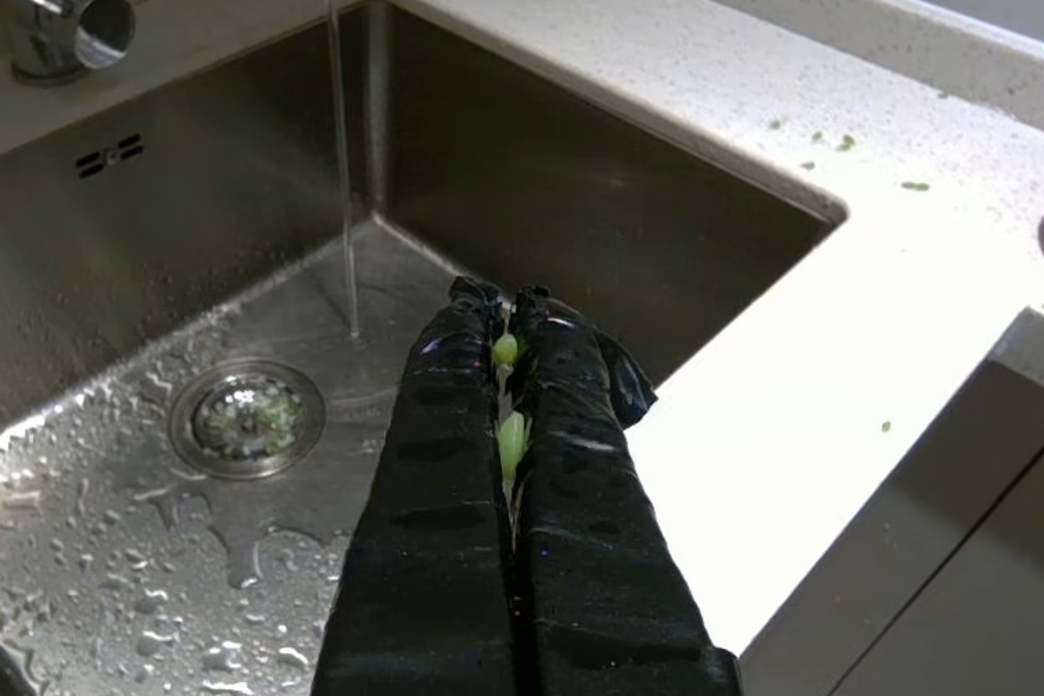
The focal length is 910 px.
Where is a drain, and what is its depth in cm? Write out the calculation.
Pixel: (248, 413)
Opposite edges: (169, 420), (323, 420)
Size in the image = 323 - 169 = 154 px
Real size: about 11.7 cm
Depth = focal length * real size / size in the image = 910 * 11.7 / 154 = 69.1 cm
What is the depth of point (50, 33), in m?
0.521
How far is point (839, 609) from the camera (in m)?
0.701
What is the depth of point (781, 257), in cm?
56.6
